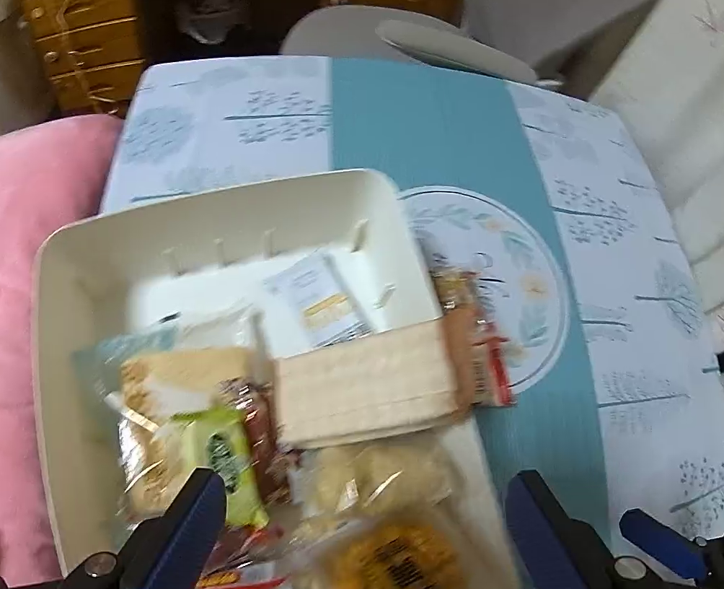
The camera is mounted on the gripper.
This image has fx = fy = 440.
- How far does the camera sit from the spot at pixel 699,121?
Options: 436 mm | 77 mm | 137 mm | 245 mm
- 436 mm
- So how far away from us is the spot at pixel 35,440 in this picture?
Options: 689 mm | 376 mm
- 376 mm
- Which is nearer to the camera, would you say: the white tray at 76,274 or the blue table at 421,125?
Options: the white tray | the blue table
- the white tray
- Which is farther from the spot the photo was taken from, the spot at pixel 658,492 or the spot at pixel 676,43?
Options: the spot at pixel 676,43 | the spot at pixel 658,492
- the spot at pixel 676,43
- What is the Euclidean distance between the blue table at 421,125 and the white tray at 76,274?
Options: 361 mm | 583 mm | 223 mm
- 361 mm
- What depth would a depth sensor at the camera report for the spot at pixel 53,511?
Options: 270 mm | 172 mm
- 172 mm
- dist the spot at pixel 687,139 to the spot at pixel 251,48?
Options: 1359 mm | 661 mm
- 1359 mm
